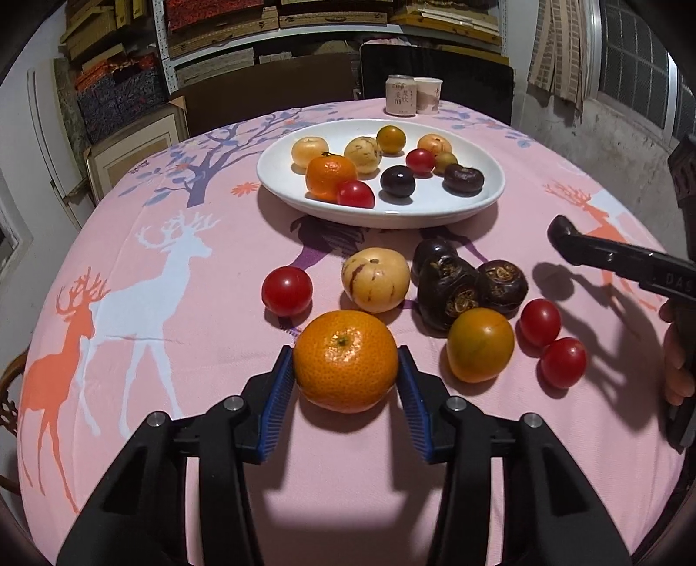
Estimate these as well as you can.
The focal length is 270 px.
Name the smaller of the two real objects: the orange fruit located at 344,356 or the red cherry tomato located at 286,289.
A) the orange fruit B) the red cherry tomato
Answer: B) the red cherry tomato
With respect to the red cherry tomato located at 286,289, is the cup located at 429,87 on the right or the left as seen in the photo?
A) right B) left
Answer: A) right
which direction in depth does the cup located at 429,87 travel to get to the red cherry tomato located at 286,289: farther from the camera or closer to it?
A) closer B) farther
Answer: A) closer
